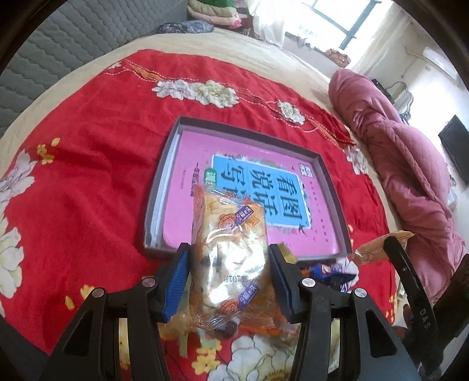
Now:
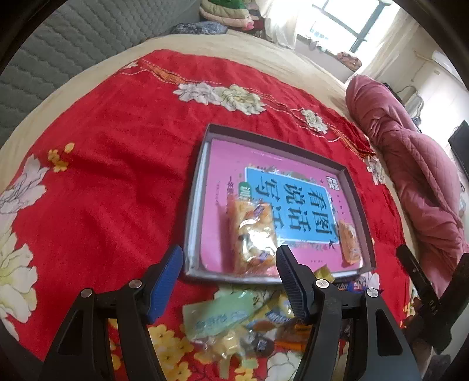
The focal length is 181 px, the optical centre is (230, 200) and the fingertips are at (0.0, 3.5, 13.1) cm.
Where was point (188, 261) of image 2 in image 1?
[150, 237]
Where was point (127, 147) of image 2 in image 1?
[105, 139]
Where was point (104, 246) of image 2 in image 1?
[80, 225]
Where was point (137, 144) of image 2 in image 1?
[114, 136]
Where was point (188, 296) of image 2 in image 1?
[146, 268]
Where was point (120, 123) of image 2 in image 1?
[101, 119]
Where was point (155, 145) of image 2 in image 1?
[130, 137]
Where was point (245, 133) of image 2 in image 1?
[216, 124]
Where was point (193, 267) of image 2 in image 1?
[155, 243]
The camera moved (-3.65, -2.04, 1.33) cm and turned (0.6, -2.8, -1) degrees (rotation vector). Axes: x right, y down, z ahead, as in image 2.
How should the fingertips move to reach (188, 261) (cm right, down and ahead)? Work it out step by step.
Match in image 1: (150, 237)
Lens distortion: too large to triangulate
Depth by eye ≈ 16.4 cm
Right of the camera ≈ -4.0 cm
Down from the camera ≈ 5.9 cm
From the fingertips = (right, down, depth) - fingertips = (-4.0, 5.9, 16.4) - (0.0, 3.5, 13.1) = (-4.0, 2.4, 3.3) cm
Would closing now pinch that exact spot? no
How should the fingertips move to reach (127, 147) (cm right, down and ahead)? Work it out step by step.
Match in image 1: (105, 139)
Lens distortion: too large to triangulate
Depth by eye ≈ 21.2 cm
Right of the camera ≈ -14.2 cm
Down from the camera ≈ -7.3 cm
From the fingertips = (right, down, depth) - fingertips = (-14.2, -7.3, 21.2) - (0.0, 3.5, 13.1) = (-14.2, -10.8, 8.1) cm
Would closing now pinch that exact spot? no
